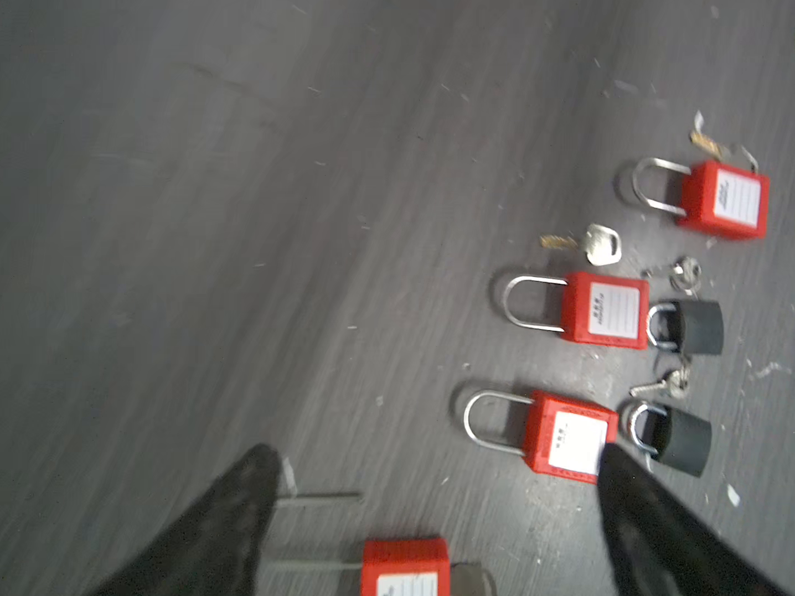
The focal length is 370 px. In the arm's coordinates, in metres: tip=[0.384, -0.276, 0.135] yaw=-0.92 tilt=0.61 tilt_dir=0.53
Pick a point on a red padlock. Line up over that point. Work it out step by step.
Red padlock: at (571, 428)
Spot straight below the gripper: (410, 380)
Gap right in the image ≈ 0.088 m
Gap up in the image ≈ -0.023 m
Image right, in the arm's axes = (cos(yaw), sin(yaw)) = (cos(-0.92), sin(-0.92)) = (0.606, -0.796)
Image up, in the arm's axes = (-sin(yaw), cos(yaw)) = (0.796, 0.606)
Move = gap right × image right + gap up × image up = 0.088 × (0.606, -0.796) + (-0.023) × (0.796, 0.606) = (0.035, -0.084) m
New position = tip + move = (0.384, -0.276) + (0.035, -0.084) = (0.419, -0.360) m
Length of the move = √(0.035² + (-0.084)²) = 0.091 m
Already lined up (within 0.02 m)? 0.091 ≥ 0.02, so no
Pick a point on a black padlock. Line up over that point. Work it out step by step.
Black padlock: at (693, 317)
Spot straight below the gripper: (410, 380)
Gap right in the image ≈ 0.174 m
Gap up in the image ≈ 0.034 m
Image right, in the arm's axes = (cos(yaw), sin(yaw)) = (cos(-0.92), sin(-0.92)) = (0.606, -0.796)
Image up, in the arm's axes = (-sin(yaw), cos(yaw)) = (0.796, 0.606)
Move = gap right × image right + gap up × image up = 0.174 × (0.606, -0.796) + 0.034 × (0.796, 0.606) = (0.133, -0.118) m
New position = tip + move = (0.384, -0.276) + (0.133, -0.118) = (0.517, -0.394) m
Length of the move = √(0.133² + (-0.118)²) = 0.178 m
Already lined up (within 0.02 m)? 0.178 ≥ 0.02, so no
